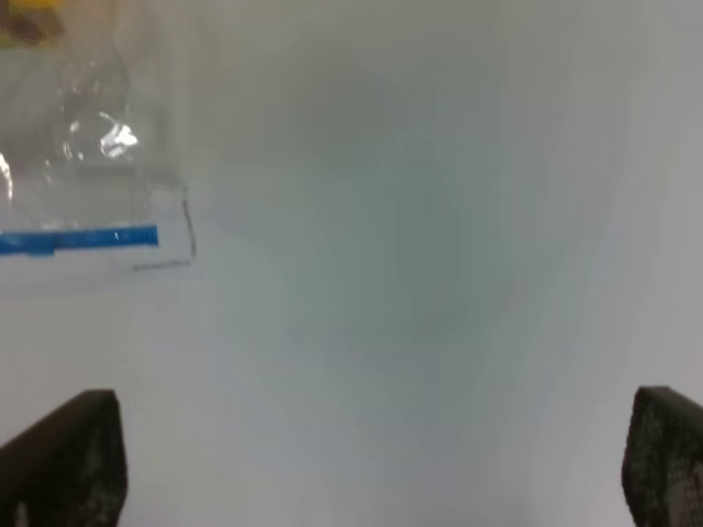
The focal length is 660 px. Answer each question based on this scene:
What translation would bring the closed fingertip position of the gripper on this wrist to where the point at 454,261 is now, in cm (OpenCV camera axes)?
(4.8, -3.4, 21.4)

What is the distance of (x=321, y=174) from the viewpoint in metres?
0.346

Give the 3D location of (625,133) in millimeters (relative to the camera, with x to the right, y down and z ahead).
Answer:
(133, -65, 323)

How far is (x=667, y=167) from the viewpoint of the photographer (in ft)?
1.046

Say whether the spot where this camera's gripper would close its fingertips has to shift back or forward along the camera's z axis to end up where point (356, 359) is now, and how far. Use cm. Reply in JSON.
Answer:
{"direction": "forward", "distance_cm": 22.0}

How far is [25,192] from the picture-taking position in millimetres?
374

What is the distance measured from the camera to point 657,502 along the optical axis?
0.109m

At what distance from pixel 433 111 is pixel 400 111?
0.017 m

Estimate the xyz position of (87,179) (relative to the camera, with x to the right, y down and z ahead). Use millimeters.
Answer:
(-144, -49, 368)

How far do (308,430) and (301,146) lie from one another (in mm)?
149

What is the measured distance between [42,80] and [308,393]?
0.747ft

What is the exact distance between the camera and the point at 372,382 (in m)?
0.338

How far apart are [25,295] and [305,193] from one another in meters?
0.168

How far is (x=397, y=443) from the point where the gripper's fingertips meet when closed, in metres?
0.224

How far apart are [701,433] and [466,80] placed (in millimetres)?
266

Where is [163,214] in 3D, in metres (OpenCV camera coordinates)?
(-0.101, -0.029, 0.360)

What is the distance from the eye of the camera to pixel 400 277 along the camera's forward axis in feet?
1.107

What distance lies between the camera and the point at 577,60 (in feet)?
1.076

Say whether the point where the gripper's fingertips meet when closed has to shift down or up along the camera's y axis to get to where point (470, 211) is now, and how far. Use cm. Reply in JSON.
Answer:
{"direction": "up", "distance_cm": 5.9}

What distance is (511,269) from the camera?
32.9 cm

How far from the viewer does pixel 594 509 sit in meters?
0.319

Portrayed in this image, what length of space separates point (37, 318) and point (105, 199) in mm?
77
